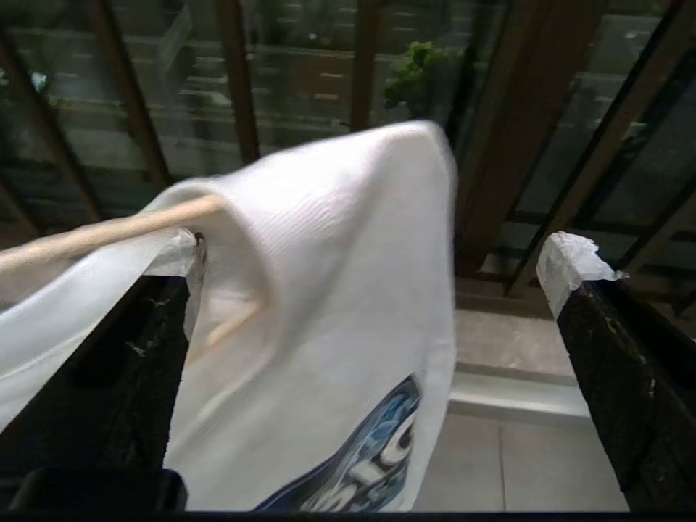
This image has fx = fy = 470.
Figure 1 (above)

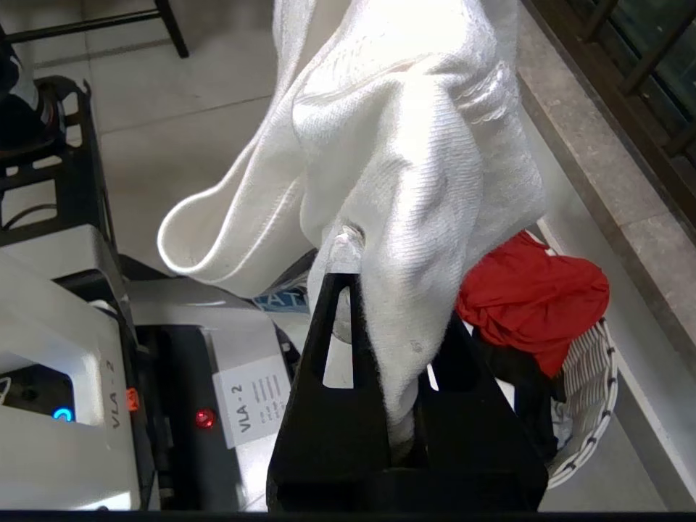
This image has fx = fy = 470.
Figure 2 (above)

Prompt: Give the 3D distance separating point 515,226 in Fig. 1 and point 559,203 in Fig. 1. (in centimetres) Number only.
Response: 8.1

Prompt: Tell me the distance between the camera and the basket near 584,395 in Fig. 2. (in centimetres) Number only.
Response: 61.1

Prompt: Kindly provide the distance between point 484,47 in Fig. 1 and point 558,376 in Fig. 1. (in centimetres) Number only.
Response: 47.5

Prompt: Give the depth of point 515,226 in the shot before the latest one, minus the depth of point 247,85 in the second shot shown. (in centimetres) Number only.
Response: -62.7

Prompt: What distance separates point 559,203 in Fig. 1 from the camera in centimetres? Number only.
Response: 58.4

